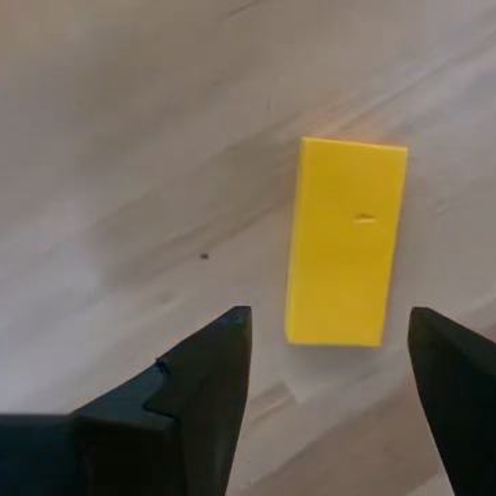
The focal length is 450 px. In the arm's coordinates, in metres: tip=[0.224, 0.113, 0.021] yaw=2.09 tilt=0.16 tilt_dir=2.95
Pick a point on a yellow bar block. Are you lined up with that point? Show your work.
Yellow bar block: at (346, 258)
Where the gripper would land: (324, 299)
Error right in the picture ~ 0.006 m
Error up in the picture ~ 0.012 m
Picture right, in the arm's axes = (cos(yaw), sin(yaw)) = (cos(2.09), sin(2.09)) = (-0.496, 0.868)
Picture up, in the arm's axes = (-sin(yaw), cos(yaw)) = (-0.868, -0.496)
Move = error right * picture right + error up * picture up = 0.006 * (-0.496, 0.868) + 0.012 * (-0.868, -0.496) = (-0.013, -0.001) m
Goal = tip + move = (0.224, 0.113) + (-0.013, -0.001) = (0.211, 0.112) m
Length of the move = sqrt((-0.013)**2 + (-0.001)**2) = 0.013 m
Lined up (within 0.02 m)? 0.013 < 0.02, so yes
